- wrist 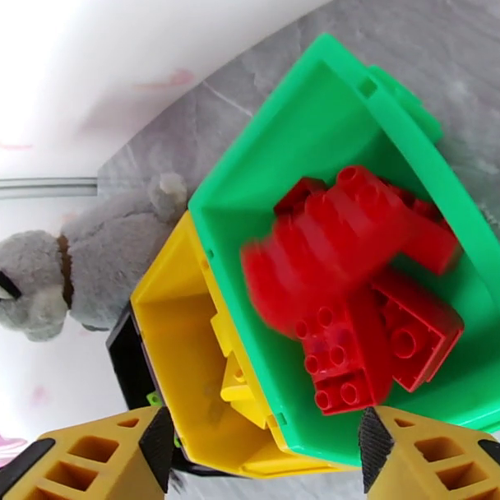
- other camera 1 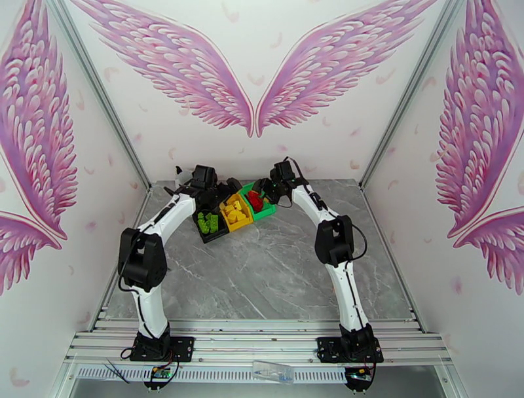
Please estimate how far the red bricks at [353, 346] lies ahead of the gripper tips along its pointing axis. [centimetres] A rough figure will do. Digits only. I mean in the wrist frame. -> 4
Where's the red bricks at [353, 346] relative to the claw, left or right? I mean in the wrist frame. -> right
